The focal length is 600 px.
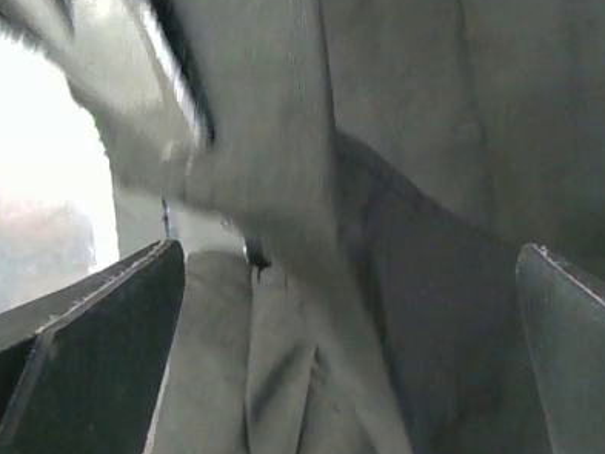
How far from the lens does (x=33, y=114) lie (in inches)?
19.17

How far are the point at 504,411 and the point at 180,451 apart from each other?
18.8cm

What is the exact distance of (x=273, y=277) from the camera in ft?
1.231

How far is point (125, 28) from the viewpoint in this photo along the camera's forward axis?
0.125m

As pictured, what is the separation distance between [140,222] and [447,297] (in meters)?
0.224

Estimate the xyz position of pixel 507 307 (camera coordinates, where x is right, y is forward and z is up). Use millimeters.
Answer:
(107, 308, -42)

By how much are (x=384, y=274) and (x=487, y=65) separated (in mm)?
125

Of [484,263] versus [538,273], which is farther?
[484,263]

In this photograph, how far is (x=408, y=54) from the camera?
13.10 inches

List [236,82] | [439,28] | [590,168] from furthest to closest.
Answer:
[439,28]
[590,168]
[236,82]

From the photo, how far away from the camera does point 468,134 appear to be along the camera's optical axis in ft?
1.035

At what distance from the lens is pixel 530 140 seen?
0.297m

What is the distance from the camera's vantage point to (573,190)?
0.287m

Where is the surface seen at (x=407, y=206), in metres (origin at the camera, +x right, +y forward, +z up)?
(0.058, 0.328, 0.011)

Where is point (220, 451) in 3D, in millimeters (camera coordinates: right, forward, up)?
(-46, 358, -128)

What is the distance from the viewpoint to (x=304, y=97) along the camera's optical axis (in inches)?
4.75

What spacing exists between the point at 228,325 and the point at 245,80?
26.6 centimetres

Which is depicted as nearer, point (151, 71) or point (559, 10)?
point (151, 71)

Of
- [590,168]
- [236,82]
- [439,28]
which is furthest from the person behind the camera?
[439,28]

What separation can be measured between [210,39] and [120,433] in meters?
0.077

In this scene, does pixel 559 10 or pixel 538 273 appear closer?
pixel 538 273

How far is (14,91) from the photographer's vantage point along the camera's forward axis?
0.496m

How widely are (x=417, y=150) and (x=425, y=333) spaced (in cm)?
9.9
